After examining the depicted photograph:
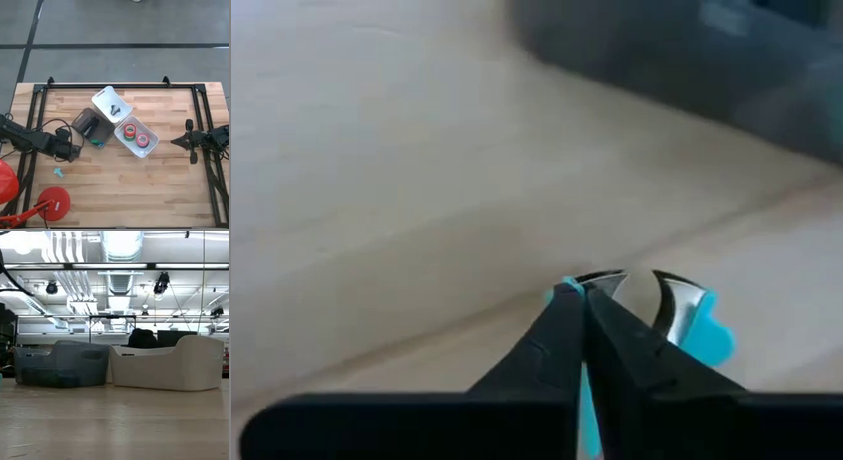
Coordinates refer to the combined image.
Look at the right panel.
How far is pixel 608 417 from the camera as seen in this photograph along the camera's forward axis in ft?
0.258

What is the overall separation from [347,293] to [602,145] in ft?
0.289

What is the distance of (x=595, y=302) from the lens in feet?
0.319

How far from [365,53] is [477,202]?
5.5 centimetres

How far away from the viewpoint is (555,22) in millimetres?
131

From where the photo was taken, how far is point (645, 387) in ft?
0.196

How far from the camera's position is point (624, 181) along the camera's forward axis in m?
0.132

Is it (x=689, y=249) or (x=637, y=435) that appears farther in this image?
(x=689, y=249)

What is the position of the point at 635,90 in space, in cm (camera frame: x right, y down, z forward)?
(3.2, -4.6, 13.5)

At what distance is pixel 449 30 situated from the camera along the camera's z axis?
0.128 metres

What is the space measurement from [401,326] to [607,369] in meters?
0.066

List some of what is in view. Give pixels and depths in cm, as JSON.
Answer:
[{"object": "teal staple remover", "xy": [707, 335], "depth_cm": 12.8}]

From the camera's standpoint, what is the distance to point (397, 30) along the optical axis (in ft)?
0.413

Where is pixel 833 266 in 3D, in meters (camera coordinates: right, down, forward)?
(0.103, 0.013, 0.140)

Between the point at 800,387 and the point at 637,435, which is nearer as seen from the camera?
the point at 637,435

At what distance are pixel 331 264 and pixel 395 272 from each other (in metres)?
0.018

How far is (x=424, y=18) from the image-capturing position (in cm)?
12.8
